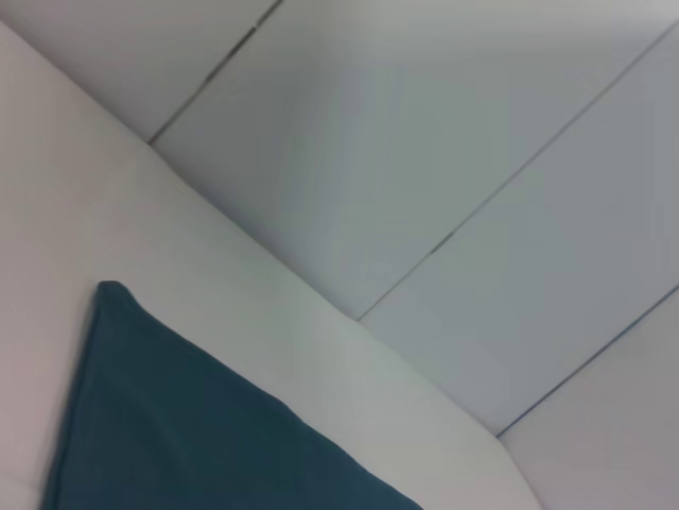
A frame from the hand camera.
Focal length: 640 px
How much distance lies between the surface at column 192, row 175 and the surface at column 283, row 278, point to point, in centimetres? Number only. 17.8
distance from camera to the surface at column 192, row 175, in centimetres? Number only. 83.9
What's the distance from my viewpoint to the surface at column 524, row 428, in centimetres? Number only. 114.2
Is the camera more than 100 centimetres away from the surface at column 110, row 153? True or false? False.
